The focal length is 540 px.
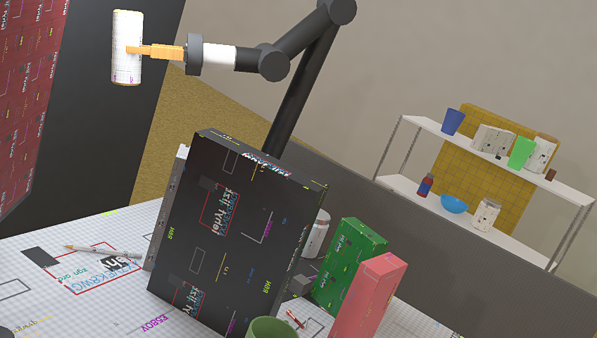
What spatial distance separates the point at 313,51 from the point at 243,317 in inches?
22.52

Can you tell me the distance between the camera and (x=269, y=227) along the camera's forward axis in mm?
792

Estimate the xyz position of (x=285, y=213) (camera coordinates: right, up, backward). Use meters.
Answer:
(-0.019, -0.063, -0.778)

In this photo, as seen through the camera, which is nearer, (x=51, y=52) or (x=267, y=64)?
(x=51, y=52)

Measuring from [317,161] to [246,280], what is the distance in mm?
800

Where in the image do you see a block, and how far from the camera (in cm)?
[300,285], 103.3 cm

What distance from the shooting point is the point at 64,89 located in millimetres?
1155

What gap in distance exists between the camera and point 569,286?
1.318 m

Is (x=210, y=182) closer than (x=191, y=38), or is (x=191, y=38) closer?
(x=210, y=182)

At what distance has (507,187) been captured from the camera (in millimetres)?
2364

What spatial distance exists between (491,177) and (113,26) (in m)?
1.859

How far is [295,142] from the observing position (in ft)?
5.315

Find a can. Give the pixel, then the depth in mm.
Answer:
(122, 39), 984 mm

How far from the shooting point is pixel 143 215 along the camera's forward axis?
3.683ft

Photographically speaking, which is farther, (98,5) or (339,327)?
(98,5)

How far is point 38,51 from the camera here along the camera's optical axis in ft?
2.257

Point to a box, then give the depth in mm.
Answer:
(234,233), 816 mm

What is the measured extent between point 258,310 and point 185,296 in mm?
129

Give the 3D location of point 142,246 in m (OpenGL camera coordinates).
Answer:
(-0.290, -0.145, -1.013)

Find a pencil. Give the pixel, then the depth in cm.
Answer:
[104, 251], 94.3 cm

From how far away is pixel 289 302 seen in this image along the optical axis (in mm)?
1014
